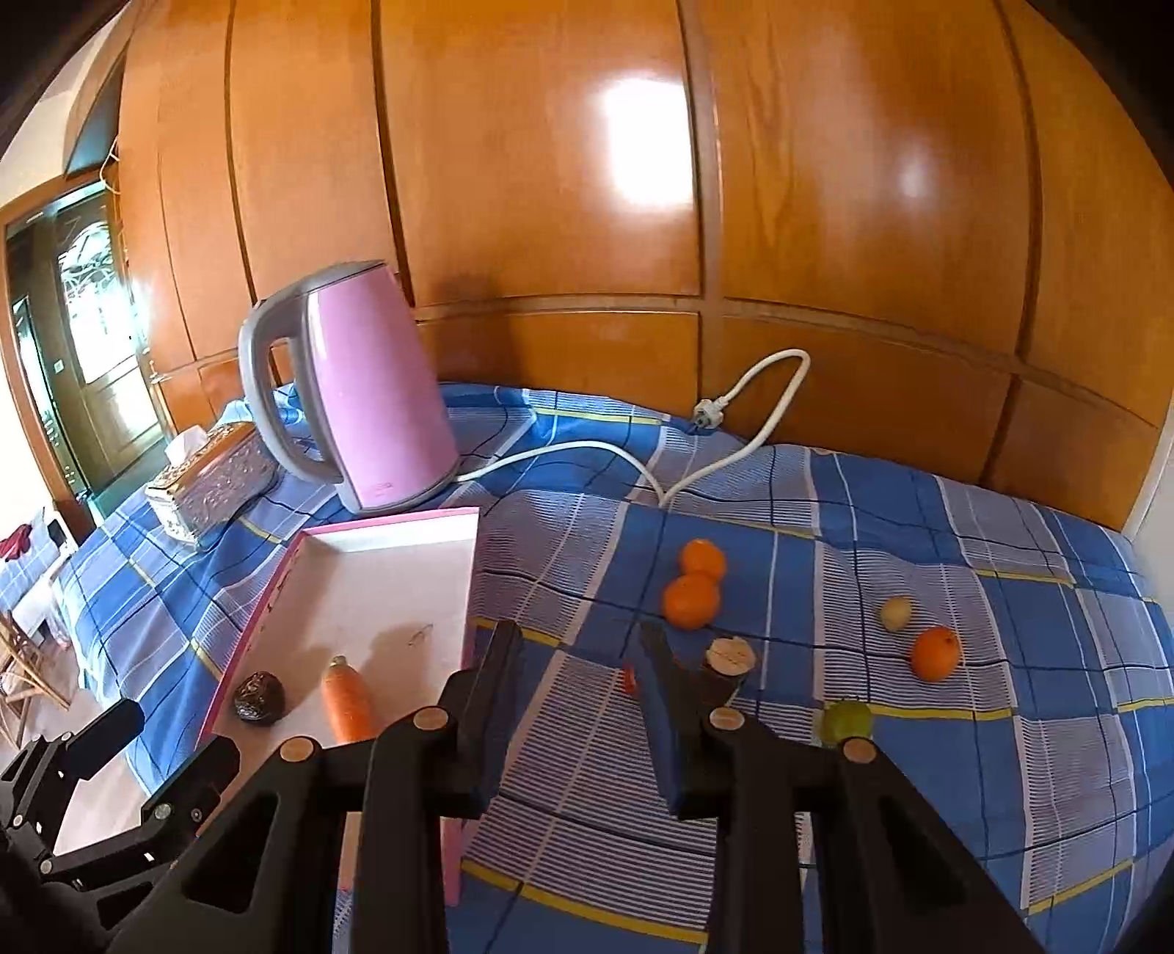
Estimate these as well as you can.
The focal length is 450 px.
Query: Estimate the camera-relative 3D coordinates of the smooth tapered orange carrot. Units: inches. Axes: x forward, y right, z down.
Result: 9.2, -5.6, 4.3
